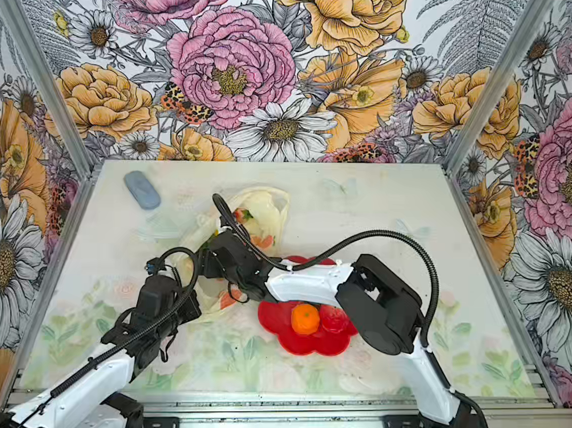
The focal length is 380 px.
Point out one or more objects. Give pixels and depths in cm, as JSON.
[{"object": "fake orange", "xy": [305, 319], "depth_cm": 86.6}, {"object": "aluminium frame rail", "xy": [234, 424], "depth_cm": 79.0}, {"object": "blue-grey eraser block", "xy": [137, 182], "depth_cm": 115.6}]
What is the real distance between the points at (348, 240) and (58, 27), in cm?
85.3
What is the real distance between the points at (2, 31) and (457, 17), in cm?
105.9
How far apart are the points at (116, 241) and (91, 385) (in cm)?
58.5
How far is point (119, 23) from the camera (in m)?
0.925
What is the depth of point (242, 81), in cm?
104.7
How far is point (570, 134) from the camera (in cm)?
81.4
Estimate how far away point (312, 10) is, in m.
0.908
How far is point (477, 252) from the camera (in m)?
1.046
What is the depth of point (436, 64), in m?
1.013
